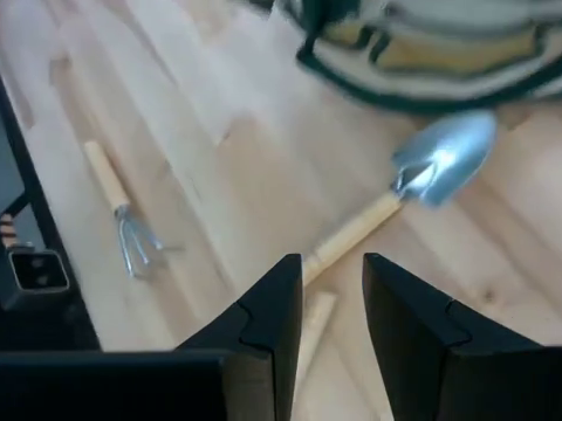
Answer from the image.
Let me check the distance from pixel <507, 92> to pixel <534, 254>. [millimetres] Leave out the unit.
97
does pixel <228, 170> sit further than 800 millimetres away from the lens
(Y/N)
N
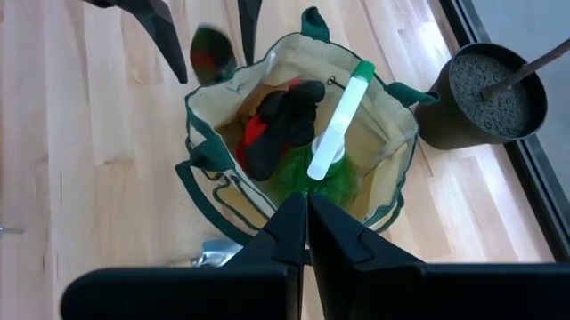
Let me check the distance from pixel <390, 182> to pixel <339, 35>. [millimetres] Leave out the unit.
288
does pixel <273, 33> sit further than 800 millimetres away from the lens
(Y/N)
N
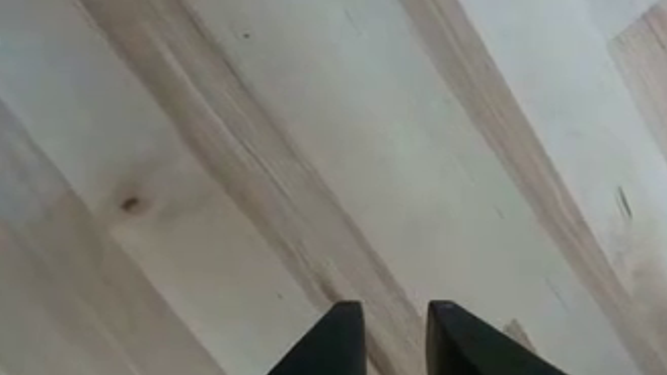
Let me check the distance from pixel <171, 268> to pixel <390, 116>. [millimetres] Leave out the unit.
82
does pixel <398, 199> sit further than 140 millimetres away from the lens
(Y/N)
Y
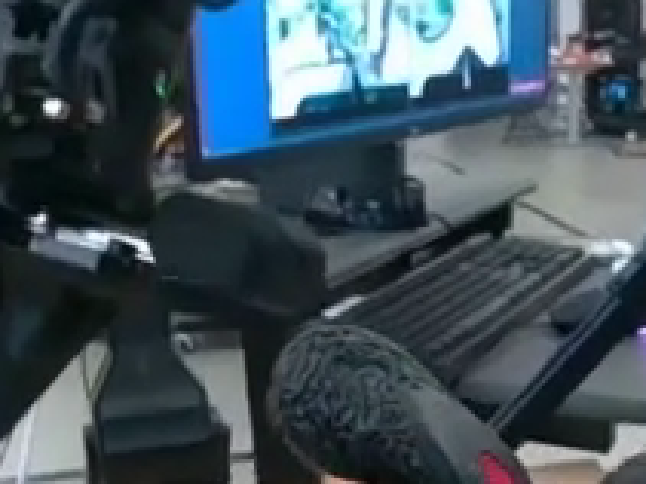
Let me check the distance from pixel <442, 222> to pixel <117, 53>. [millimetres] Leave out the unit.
867
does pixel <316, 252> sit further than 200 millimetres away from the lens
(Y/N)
Y
